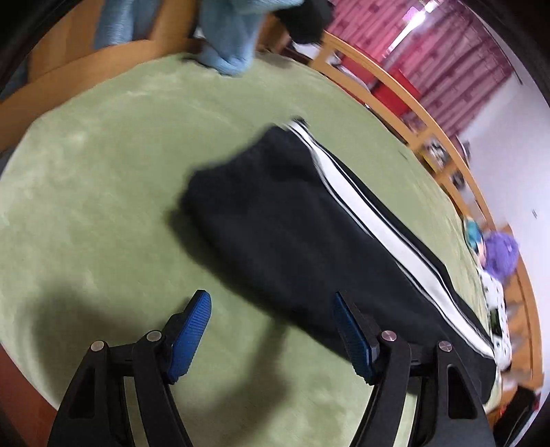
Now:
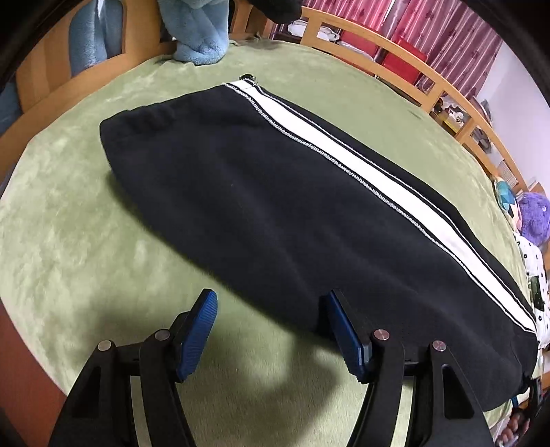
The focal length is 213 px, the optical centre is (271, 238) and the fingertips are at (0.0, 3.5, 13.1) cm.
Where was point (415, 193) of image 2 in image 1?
[412, 248]
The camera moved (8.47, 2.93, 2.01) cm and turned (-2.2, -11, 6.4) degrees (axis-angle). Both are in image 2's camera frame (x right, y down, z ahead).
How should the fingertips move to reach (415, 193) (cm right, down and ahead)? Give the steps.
Same point in image 1: (412, 248)
Lens distortion: too large to triangulate
Estimated depth ≈ 19.9 cm
Right of the camera ≈ 16.6 cm
Down from the camera ≈ -5.2 cm
Offset = (right, down, depth) − fingertips = (16.6, -5.2, 19.9) − (0.0, 3.5, 13.1) = (16.6, -8.7, 6.8) cm
Would closing now pinch that exact spot? no
